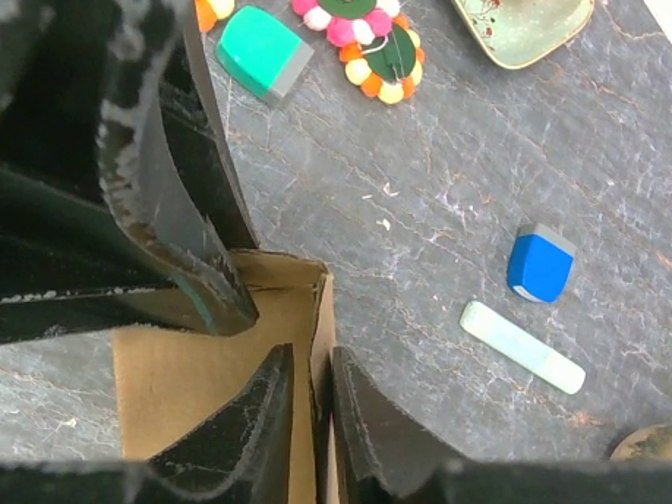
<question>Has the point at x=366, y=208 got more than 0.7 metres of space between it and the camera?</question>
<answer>nope</answer>
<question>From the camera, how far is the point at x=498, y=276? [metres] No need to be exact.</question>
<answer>0.44 metres.</answer>
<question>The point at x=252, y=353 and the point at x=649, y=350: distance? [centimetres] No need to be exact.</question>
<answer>My estimate is 45 centimetres.</answer>
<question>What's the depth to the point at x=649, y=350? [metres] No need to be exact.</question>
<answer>Approximately 0.50 metres.</answer>
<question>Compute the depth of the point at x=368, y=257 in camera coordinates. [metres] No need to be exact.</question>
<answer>Approximately 0.39 metres.</answer>
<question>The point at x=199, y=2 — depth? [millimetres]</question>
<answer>I'd say 347 millimetres.</answer>
